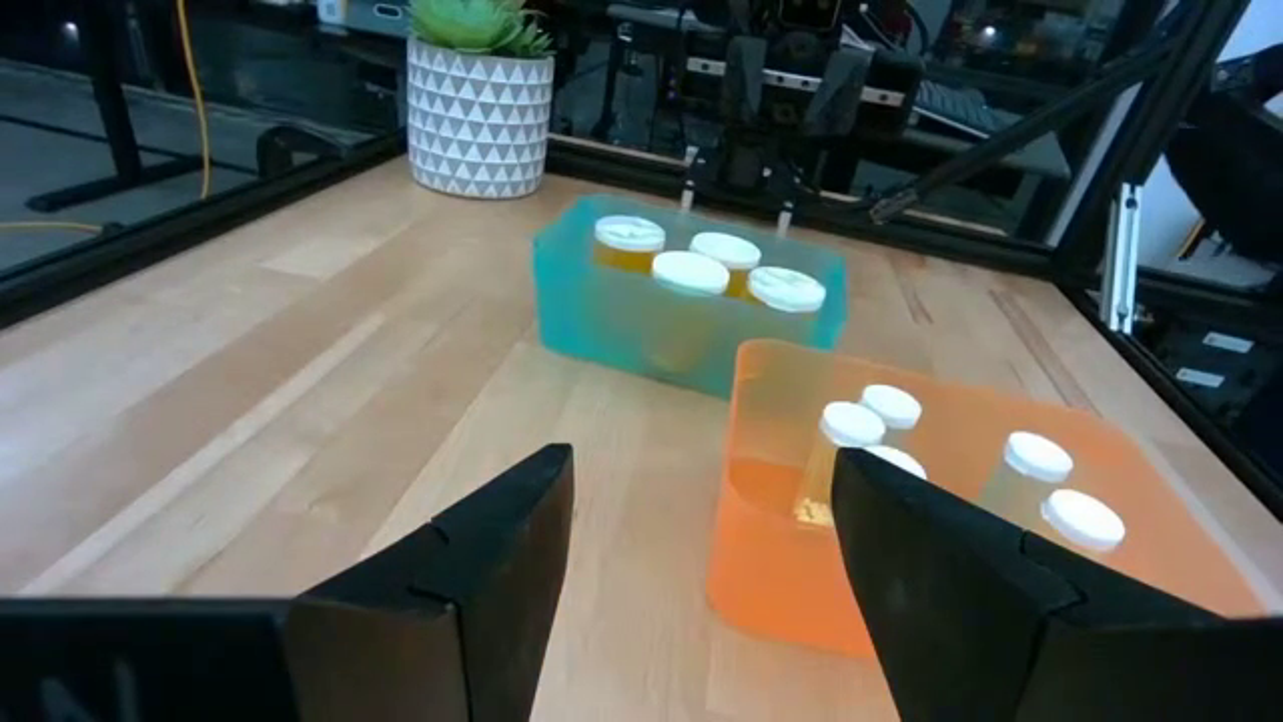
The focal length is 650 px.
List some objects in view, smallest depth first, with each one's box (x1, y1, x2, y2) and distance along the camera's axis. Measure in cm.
1. orange plastic bin: [708, 339, 1263, 656], 23.1 cm
2. white-capped bottle: [1038, 489, 1127, 560], 24.3 cm
3. white-capped bottle: [978, 431, 1073, 527], 27.0 cm
4. white-capped bottle: [860, 385, 922, 447], 28.6 cm
5. white-capped bottle: [646, 251, 730, 377], 36.6 cm
6. white-capped bottle: [748, 267, 826, 315], 37.1 cm
7. teal plastic bin: [533, 195, 846, 397], 37.8 cm
8. white-capped bottle: [593, 215, 666, 275], 40.1 cm
9. white-capped bottle: [690, 231, 762, 299], 40.7 cm
10. white patterned plant pot: [407, 36, 553, 199], 57.4 cm

